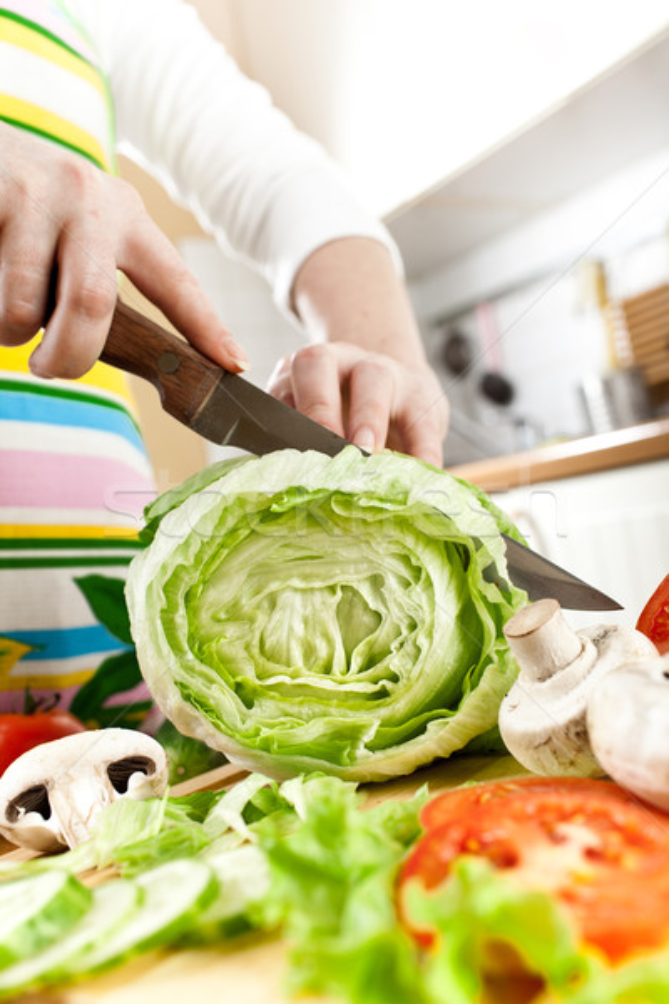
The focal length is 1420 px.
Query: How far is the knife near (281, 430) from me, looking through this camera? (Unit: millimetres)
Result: The range from the camera to the knife near (281, 430) is 536 mm.
